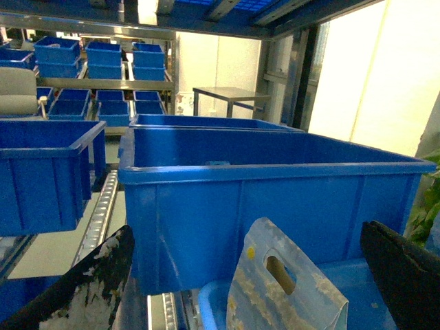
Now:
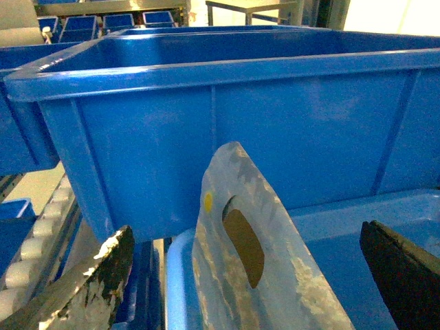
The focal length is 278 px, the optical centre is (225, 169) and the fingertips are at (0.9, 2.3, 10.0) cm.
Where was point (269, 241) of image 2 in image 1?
[297, 268]
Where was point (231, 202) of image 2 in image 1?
[268, 251]
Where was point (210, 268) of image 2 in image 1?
[248, 298]
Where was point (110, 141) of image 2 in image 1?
[171, 214]
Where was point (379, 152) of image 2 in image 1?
[346, 229]
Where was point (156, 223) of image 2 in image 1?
[187, 277]
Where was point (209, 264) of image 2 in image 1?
[248, 295]
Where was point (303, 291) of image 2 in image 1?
[319, 285]
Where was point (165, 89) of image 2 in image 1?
[215, 181]
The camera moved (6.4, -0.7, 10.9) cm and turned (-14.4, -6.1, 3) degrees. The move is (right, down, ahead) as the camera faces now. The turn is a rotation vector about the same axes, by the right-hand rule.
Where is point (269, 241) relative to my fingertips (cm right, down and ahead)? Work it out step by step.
Same point in image 1: (297, 268)
Lens distortion: small
With the camera's turn undone = (297, 268) rotated by (14.4, 6.1, -3) degrees = (328, 192)
Disparity in x = 328 - 269 = 59 px
Pixels from centre = 328 - 225 = 103 px
Depth = (focal length * move right - pixels from centre * move ahead) / disparity = (278 * 6.4 - 103 * 10.9) / 59 = (1779.2 - 1122.7) / 59 = 656.5 / 59 = 11.1 cm
Right of the camera = (x - centre x) * depth / focal length = (269 - 225) * 11.1 / 278 = 1.8 cm
Down from the camera = (y - centre y) * depth / focal length = (241 - 169) * 11.1 / 278 = 2.9 cm
Offset = (right, down, depth) - fingertips = (1.8, 2.9, 11.1) - (0.9, 2.3, 10.0) = (0.9, 0.6, 1.1) cm
Would closing now pinch that exact spot? maybe
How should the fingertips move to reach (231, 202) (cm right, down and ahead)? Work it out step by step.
Same point in image 1: (268, 251)
Lens distortion: small
With the camera's turn undone = (268, 251) rotated by (14.4, 6.1, -3) degrees = (299, 177)
Disparity in x = 299 - 231 = 68 px
Pixels from centre = 299 - 225 = 74 px
Depth = (focal length * move right - pixels from centre * move ahead) / disparity = (278 * 6.4 - 74 * 10.9) / 68 = (1779.2 - 806.6) / 68 = 972.6 / 68 = 14.3 cm
Right of the camera = (x - centre x) * depth / focal length = (231 - 225) * 14.3 / 278 = 0.3 cm
Down from the camera = (y - centre y) * depth / focal length = (202 - 169) * 14.3 / 278 = 1.7 cm
Offset = (right, down, depth) - fingertips = (0.3, 1.7, 14.3) - (0.9, 2.3, 10.0) = (-0.6, -0.6, 4.3) cm
Would closing now pinch that exact spot? no
